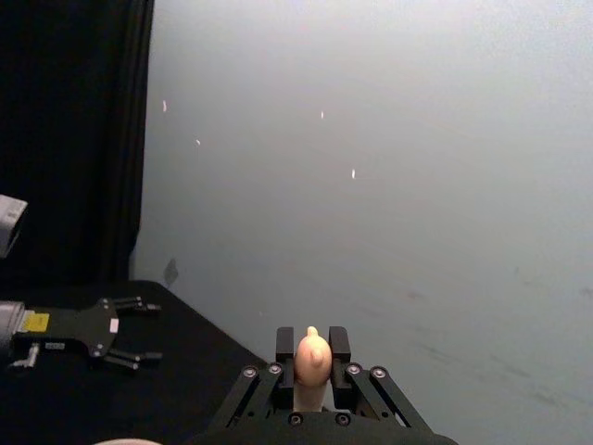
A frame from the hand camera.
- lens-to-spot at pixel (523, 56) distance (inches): 15.1
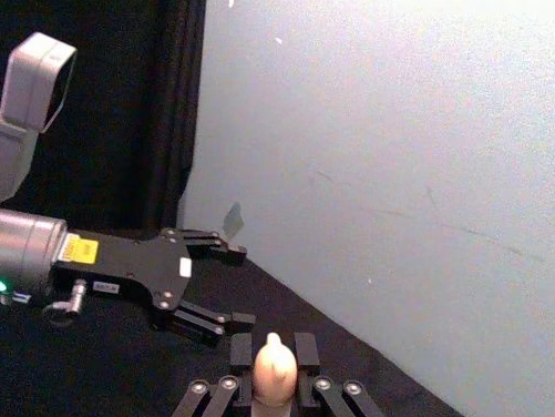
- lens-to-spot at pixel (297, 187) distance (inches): 26.2
